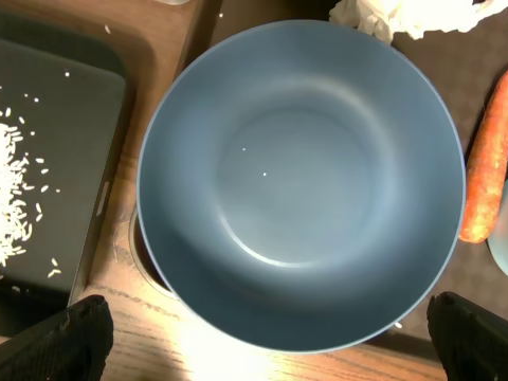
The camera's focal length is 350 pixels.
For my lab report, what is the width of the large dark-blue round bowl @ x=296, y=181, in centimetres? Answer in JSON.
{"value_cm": 20.1}
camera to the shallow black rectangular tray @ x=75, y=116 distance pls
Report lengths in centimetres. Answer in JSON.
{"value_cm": 23.8}
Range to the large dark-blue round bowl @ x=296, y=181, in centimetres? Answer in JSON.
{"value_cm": 25.3}
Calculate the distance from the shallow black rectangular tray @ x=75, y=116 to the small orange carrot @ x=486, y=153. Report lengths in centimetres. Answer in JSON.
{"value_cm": 29.2}
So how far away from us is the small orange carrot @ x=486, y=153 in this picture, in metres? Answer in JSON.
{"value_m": 0.245}
